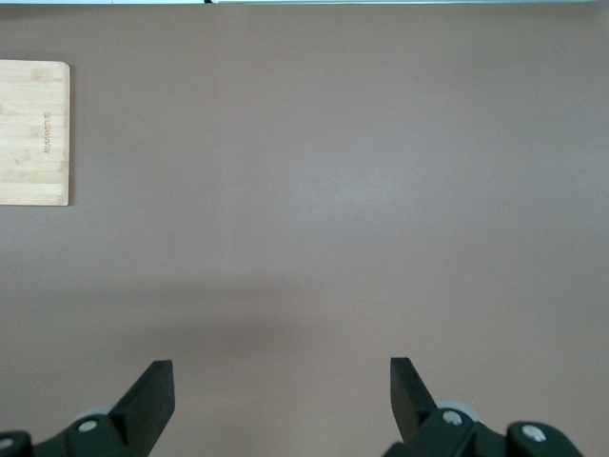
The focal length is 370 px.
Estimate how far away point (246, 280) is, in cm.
63.4
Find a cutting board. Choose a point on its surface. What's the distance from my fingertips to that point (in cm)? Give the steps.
Where the fingertips would meet: at (282, 364), depth ≈ 16.4 cm
Cutting board: at (34, 88), depth ≈ 60.6 cm
Forward = object depth - fingertip depth = 60.6 - 16.4 = 44.2 cm
Right of the fingertips ≈ -44.1 cm
Down from the fingertips ≈ -29.6 cm
Total distance = √(forward² + right² + down²) = √(44.2² + (-44.1)² + (-29.6)²) = 69.1 cm
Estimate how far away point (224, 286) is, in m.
0.633
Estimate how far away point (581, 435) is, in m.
0.647
